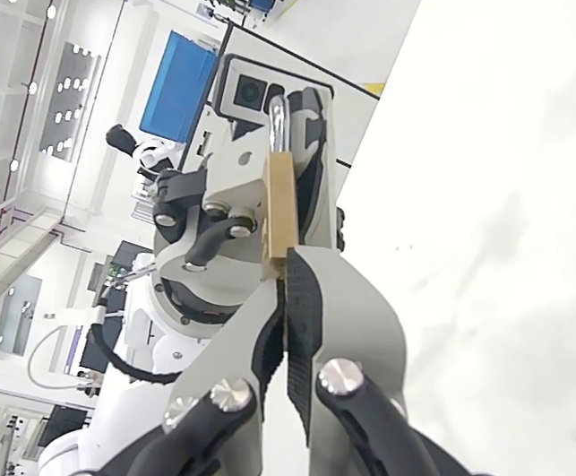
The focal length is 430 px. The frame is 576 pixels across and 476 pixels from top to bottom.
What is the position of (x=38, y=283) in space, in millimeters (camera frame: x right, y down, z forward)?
(-3303, 581, 5560)

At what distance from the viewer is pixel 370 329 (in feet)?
0.306

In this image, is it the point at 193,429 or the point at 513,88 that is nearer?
the point at 193,429

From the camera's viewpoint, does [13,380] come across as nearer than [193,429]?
No

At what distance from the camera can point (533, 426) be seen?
240 mm

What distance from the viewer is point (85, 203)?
5.828 metres

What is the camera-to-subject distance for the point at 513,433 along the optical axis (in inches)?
9.86

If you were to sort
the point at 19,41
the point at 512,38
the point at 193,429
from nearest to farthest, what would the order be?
the point at 193,429
the point at 512,38
the point at 19,41

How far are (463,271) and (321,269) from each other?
0.270 m

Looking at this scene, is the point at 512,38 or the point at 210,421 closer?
the point at 210,421

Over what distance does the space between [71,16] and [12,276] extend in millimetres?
3549

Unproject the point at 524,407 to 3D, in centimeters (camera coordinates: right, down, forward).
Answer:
(14.4, 10.1, 25.0)

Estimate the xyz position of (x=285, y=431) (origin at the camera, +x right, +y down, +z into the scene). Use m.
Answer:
(0.003, 0.271, 0.585)

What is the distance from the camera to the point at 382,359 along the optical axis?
9.0 cm

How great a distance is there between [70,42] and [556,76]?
265.32 inches

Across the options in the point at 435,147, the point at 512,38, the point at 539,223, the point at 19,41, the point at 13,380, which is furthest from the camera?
the point at 19,41

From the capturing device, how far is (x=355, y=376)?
0.082 m

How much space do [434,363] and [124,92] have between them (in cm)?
643.0

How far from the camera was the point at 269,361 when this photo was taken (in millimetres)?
105

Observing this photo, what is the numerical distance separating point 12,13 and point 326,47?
12.779ft

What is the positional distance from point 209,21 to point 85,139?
92.54 inches

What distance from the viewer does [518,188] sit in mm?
313

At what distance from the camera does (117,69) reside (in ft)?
19.405
